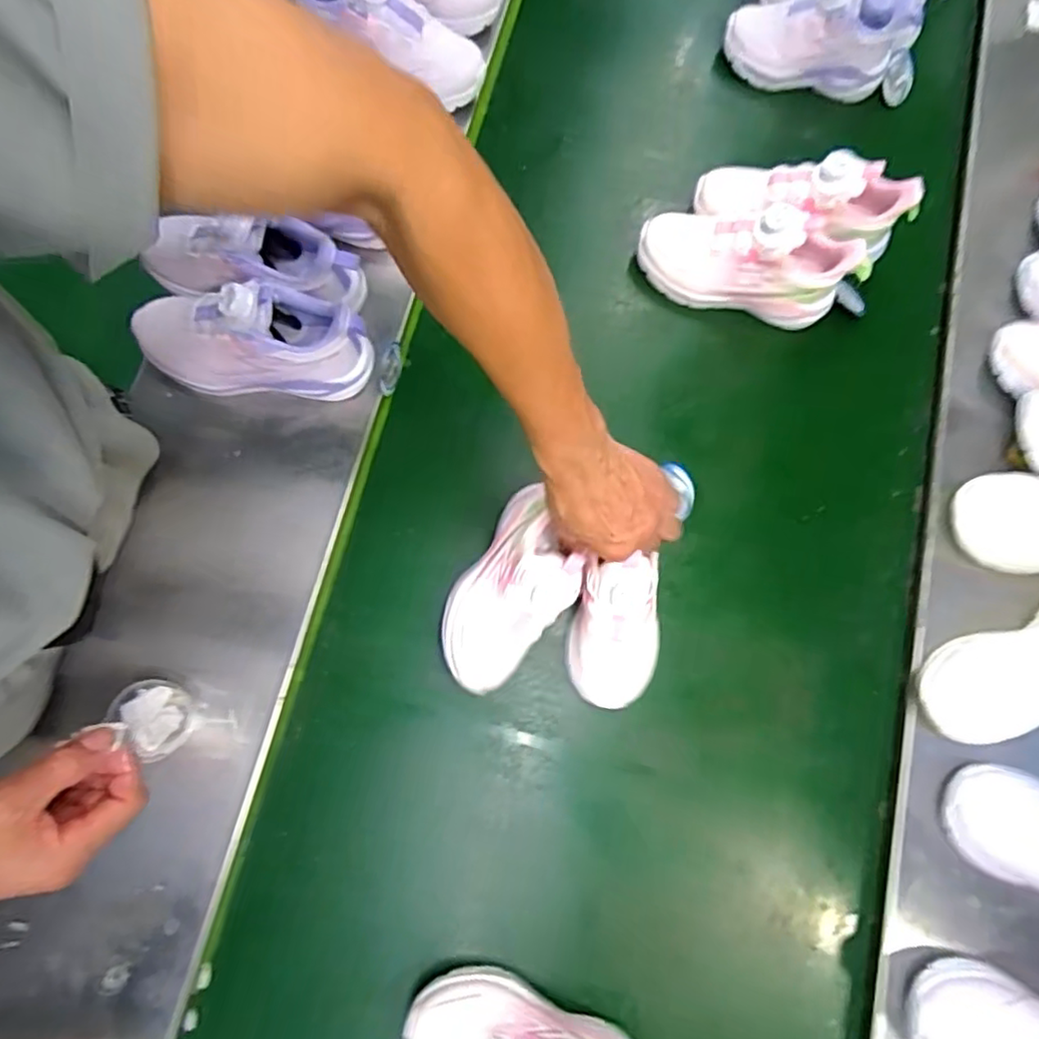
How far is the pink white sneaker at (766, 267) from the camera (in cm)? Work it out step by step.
Opposite edges: (642, 226), (852, 275)
Real size across the line of sight: about 22.6 cm
Size in pixels = sqrt((852 - 642)^2 + (275 - 226)^2) = 216 px
Focal length: about 630 px
Distance = focal length * real size / size in pixels = 630 * 22.6 / 216 = 65.9 cm
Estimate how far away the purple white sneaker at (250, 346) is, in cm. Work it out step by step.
Opposite edges: (132, 333), (373, 346)
Real size across the line of sight: about 22.4 cm
Size in pixels = sqrt((373 - 132)^2 + (346 - 333)^2) = 241 px
Distance = focal length * real size / size in pixels = 630 * 22.4 / 241 = 58.6 cm
